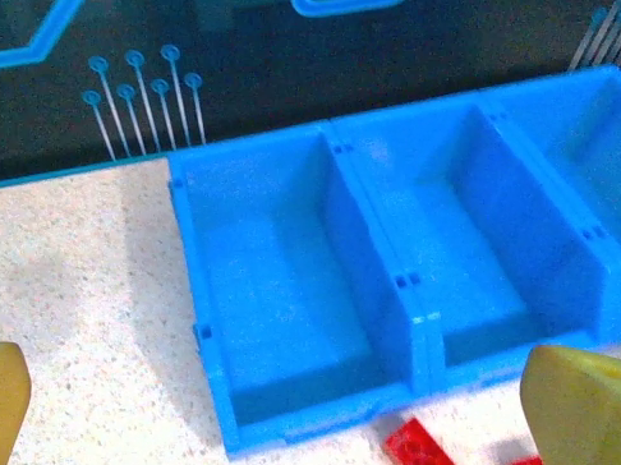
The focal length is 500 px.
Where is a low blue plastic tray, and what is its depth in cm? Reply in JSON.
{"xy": [385, 258], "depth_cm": 37.0}
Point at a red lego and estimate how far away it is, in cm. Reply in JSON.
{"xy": [415, 454], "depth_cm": 36.8}
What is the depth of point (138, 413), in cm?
41.0
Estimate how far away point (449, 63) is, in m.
0.612
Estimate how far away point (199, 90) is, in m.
0.560
